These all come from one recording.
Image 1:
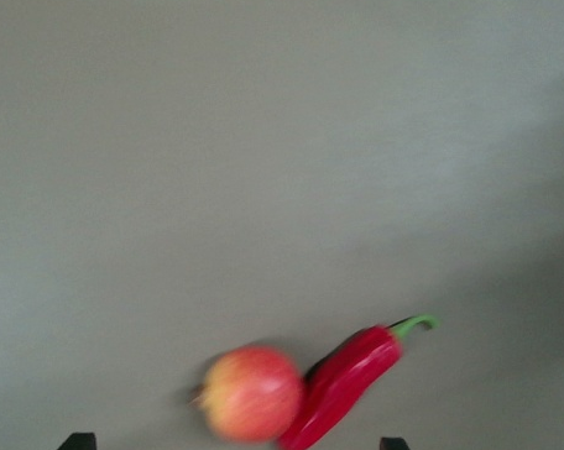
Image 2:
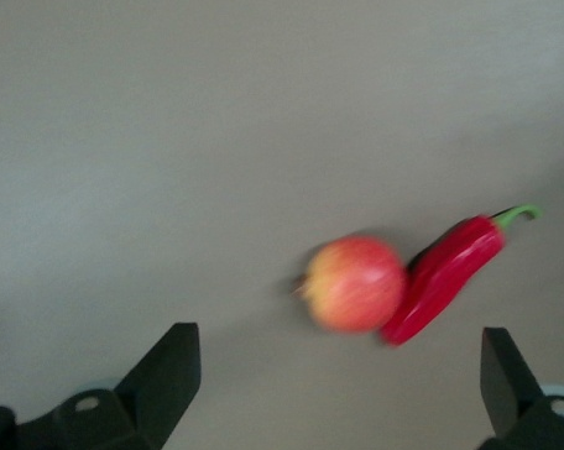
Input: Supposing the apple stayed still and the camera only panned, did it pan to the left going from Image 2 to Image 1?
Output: no
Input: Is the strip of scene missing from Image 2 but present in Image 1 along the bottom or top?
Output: top
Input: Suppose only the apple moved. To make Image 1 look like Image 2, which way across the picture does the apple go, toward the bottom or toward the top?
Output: toward the top
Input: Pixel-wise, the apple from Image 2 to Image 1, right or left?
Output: left
